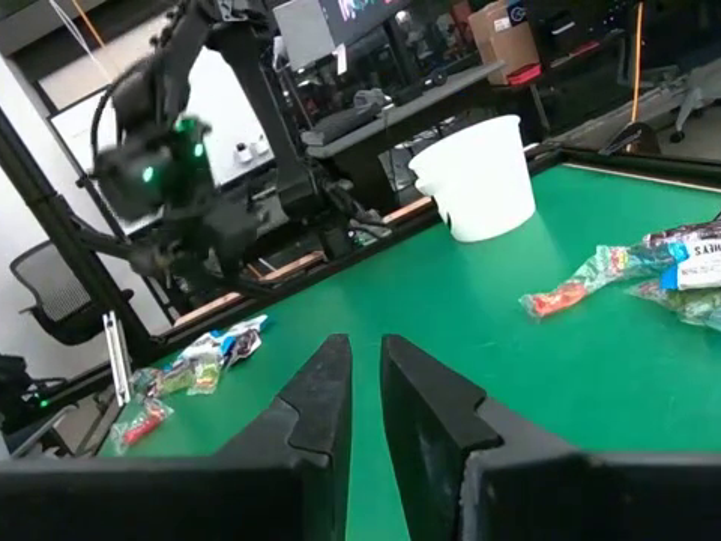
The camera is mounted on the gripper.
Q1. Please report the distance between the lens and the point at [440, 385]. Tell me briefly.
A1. Roughly 8.0 centimeters.

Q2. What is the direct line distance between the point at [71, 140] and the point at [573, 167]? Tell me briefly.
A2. It's about 344.7 centimeters.

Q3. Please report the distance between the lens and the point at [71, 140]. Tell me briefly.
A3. Around 320.2 centimeters.

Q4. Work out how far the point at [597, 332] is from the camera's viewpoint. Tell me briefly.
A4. Roughly 38.4 centimeters from the viewpoint.

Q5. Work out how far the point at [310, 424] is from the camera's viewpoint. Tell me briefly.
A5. Close to 6.5 centimeters.

